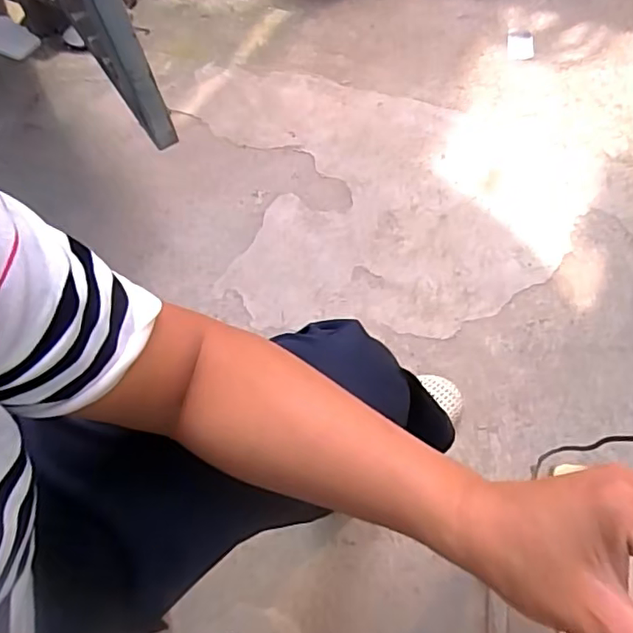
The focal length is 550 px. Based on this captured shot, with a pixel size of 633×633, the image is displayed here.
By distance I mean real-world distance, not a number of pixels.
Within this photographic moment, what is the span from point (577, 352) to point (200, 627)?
2.250 feet

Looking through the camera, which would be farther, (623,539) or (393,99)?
(393,99)

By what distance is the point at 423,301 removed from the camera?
979 millimetres

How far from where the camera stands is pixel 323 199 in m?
1.117

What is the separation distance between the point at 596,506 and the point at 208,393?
8.64 inches

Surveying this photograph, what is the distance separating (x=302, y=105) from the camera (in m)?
1.233

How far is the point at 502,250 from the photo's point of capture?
100.3cm

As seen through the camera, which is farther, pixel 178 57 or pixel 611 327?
pixel 178 57

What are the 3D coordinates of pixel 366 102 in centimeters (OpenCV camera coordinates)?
(11.8, -50.0, 121.5)

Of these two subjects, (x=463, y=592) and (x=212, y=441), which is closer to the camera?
(x=212, y=441)

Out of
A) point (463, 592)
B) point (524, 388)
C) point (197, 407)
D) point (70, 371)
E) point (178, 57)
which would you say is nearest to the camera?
point (70, 371)

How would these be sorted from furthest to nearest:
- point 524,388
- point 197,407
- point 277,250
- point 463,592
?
1. point 277,250
2. point 524,388
3. point 463,592
4. point 197,407

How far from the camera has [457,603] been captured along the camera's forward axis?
77.7 cm

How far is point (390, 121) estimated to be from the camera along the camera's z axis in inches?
46.28

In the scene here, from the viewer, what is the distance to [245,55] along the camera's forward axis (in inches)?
50.71

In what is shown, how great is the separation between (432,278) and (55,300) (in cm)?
80.1

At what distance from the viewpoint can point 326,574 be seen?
2.700 ft

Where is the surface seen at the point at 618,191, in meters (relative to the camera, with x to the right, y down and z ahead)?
(0.600, -0.250, 1.034)

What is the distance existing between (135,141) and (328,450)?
1.102m

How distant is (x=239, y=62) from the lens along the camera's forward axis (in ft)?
4.208

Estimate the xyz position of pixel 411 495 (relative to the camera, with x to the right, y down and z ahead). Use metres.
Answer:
(0.051, 0.090, 0.301)

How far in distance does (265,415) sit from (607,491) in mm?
184

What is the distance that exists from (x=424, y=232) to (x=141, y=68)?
569mm
